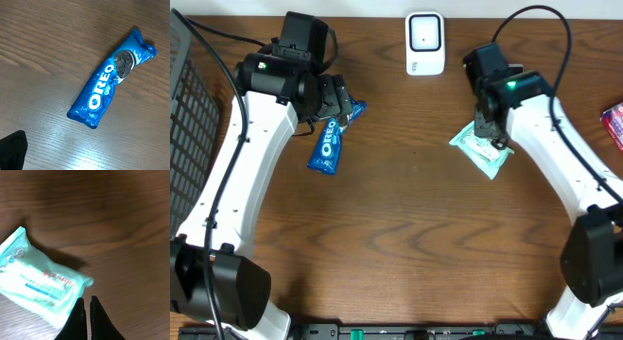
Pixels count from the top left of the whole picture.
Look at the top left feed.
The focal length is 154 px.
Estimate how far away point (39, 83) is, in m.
0.293
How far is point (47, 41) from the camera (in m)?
0.288
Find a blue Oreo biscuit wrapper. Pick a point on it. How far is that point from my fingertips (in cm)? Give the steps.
Where the fingertips would meet: at (97, 139), depth: about 9.5 cm
Blue Oreo biscuit wrapper: at (111, 77), depth: about 26.6 cm
Forward = object depth - fingertip depth = 26.6 - 9.5 = 17.1 cm
Right of the fingertips: about 2.3 cm
Down from the fingertips: about -4.7 cm
Distance = sqrt(forward^2 + right^2 + down^2) = sqrt(17.1^2 + 2.3^2 + (-4.7)^2) = 17.9 cm
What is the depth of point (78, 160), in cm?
30.4
